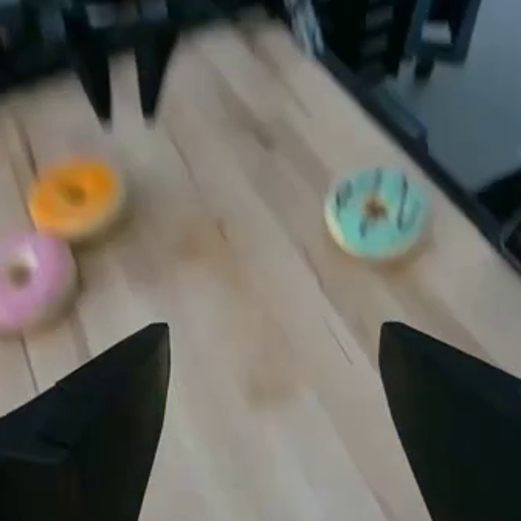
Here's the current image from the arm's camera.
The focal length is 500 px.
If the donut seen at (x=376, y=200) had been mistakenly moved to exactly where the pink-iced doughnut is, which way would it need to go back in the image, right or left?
Right
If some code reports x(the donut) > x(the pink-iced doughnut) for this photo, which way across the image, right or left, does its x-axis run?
Right
